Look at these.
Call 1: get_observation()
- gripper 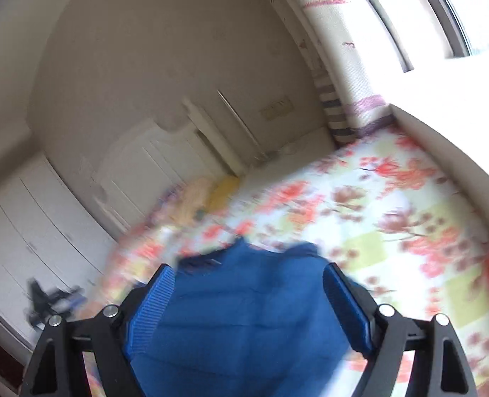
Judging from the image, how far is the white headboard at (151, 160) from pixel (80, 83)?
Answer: Around 93.7cm.
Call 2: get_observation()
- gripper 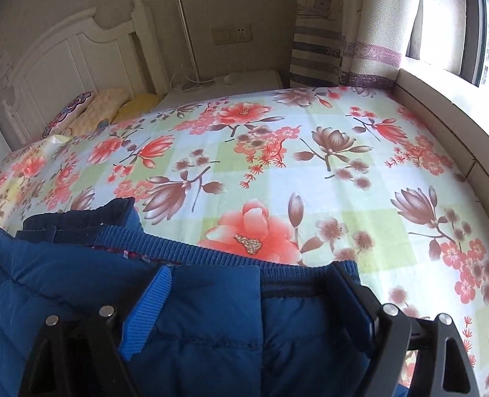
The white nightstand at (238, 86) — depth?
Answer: Around 77.4cm.
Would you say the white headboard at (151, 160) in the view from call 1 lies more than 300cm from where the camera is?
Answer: No.
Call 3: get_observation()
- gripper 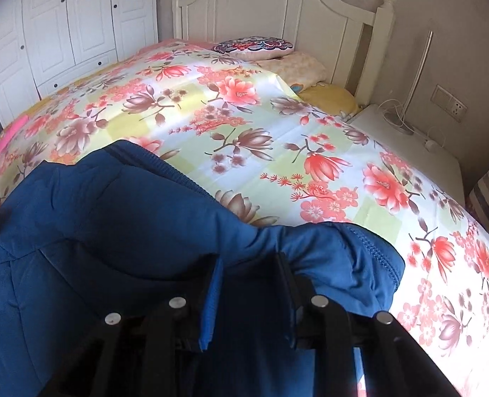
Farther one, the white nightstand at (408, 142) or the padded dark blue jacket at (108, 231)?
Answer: The white nightstand.
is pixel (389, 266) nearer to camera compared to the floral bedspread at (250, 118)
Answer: Yes.
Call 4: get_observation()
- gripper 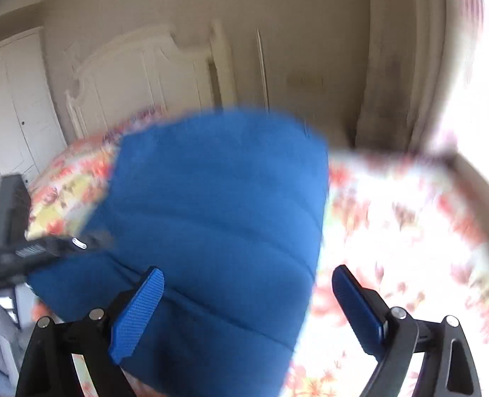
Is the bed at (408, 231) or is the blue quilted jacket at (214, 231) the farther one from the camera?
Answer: The bed.
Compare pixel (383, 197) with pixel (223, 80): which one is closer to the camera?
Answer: Pixel (383, 197).
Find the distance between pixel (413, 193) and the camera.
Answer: Around 33.3cm.
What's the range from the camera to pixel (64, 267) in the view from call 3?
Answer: Around 9.6cm.
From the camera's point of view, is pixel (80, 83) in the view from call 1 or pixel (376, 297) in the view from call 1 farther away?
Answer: Pixel (80, 83) in the view from call 1.
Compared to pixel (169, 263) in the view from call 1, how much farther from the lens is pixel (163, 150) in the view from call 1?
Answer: Around 78.0cm.
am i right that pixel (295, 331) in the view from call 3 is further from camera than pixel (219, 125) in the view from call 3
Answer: No.
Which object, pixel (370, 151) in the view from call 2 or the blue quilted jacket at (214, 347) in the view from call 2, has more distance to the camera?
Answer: Pixel (370, 151) in the view from call 2.
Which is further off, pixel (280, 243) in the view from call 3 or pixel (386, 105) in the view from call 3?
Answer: Pixel (386, 105) in the view from call 3.
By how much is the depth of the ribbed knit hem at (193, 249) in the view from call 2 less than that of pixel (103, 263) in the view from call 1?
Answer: 194.1cm.
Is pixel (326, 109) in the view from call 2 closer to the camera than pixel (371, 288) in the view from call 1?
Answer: No.
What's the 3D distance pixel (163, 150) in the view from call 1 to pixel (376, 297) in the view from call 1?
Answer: Around 141.6cm.
